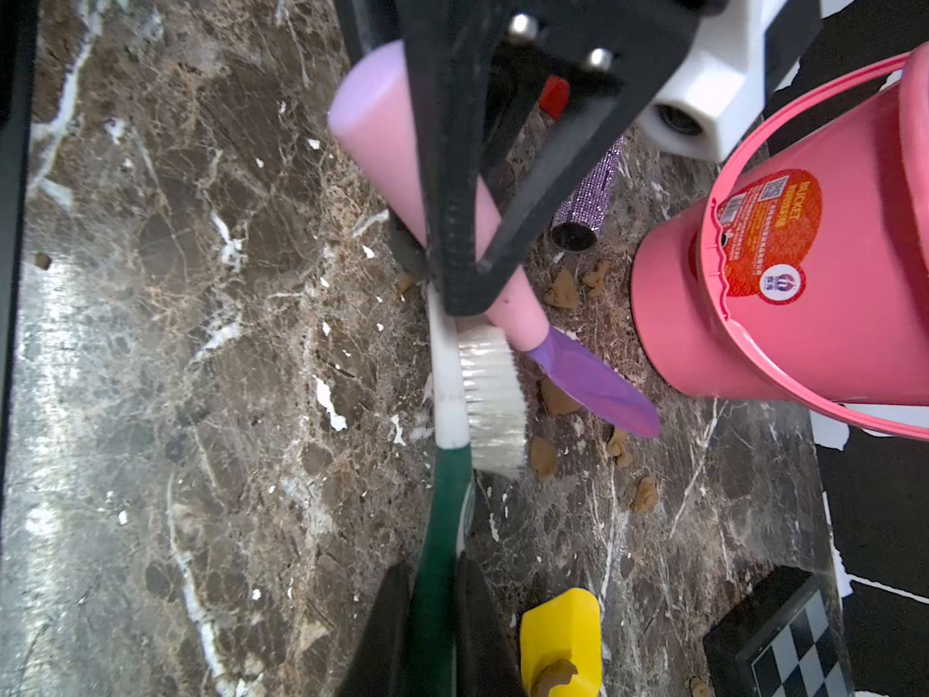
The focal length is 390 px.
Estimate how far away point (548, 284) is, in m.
0.311
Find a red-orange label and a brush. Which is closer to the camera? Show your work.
Red-orange label: pixel (769, 216), depth ≈ 24.6 cm
Brush: pixel (479, 398), depth ≈ 11.9 cm
Comparison: 11.9 < 24.6
Closer: brush
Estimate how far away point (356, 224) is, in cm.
24.7
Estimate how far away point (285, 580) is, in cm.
20.6
